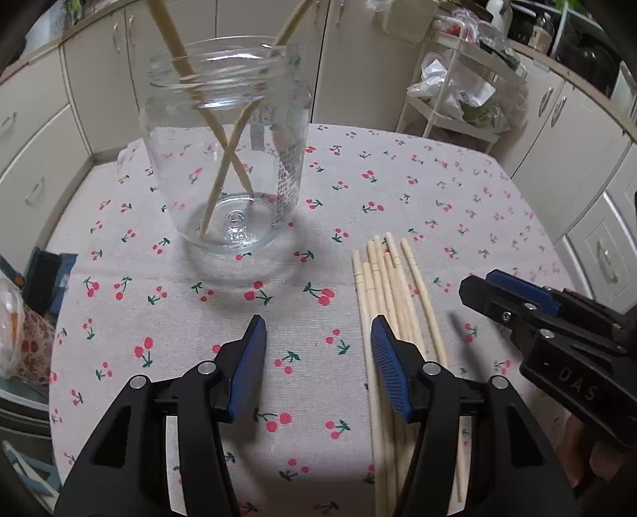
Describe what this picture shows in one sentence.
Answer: Black gripper jaws with blue pads reach over a cloth-covered table toward a bundle of thin wooden sticks, with a glass jar holding two more sticks behind them and white kitchen cabinets in the background.
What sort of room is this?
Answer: A kitchen
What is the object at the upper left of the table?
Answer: It is a clear glass jar with two wooden sticks in it.
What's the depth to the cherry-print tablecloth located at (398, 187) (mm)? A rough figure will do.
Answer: 221 millimeters
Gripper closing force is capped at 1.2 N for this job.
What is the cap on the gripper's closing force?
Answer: The closing force is capped at 1.2 N.
